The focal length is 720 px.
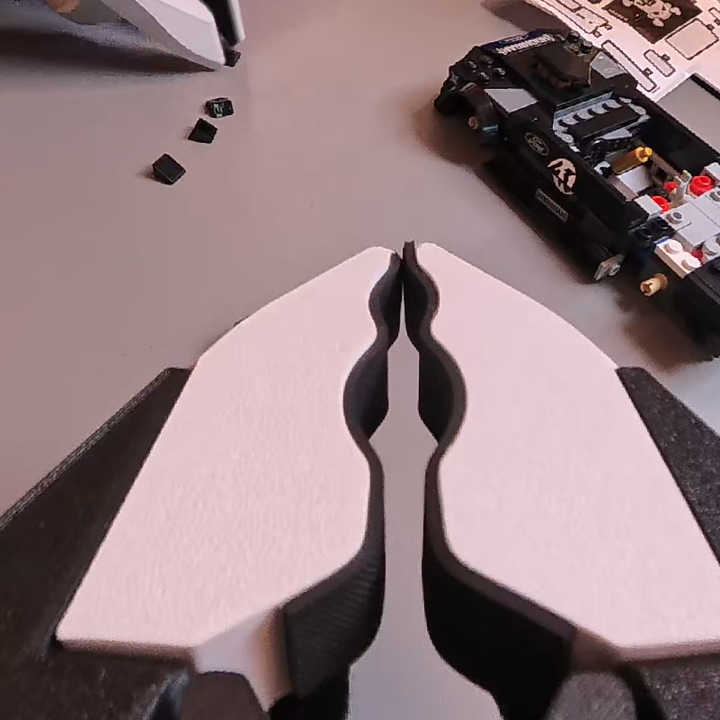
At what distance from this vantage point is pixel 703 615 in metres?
0.066

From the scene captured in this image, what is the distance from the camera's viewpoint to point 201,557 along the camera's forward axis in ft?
0.244

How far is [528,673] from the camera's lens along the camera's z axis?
0.071 meters

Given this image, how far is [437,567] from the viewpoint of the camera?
0.074 meters

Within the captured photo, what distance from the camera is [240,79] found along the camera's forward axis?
296mm

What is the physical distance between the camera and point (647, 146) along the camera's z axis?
0.278 meters

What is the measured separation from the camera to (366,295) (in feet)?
0.365
